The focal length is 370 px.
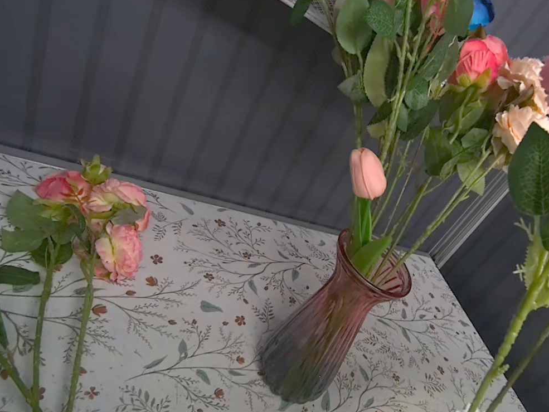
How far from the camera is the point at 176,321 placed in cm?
50.4

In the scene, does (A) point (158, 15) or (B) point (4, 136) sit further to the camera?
(B) point (4, 136)

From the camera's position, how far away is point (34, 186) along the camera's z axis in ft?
1.885

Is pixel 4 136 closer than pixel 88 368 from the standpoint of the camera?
No

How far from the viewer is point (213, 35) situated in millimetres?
595

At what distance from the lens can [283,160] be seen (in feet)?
2.448

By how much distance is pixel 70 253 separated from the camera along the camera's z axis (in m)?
0.503

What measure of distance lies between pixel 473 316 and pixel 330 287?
0.675m

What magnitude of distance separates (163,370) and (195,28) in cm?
43.2

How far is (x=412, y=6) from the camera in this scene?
13.60 inches

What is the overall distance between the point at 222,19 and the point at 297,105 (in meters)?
0.171

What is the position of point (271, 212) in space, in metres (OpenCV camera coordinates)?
(0.002, 0.017, 0.821)

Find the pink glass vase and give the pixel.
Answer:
(320, 329)

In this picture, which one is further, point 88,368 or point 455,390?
point 455,390

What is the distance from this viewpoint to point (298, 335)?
17.65 inches

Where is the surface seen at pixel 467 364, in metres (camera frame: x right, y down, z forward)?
(0.399, 0.307, 0.691)

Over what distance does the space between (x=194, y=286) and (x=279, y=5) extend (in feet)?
1.312

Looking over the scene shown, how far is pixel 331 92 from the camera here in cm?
67.7
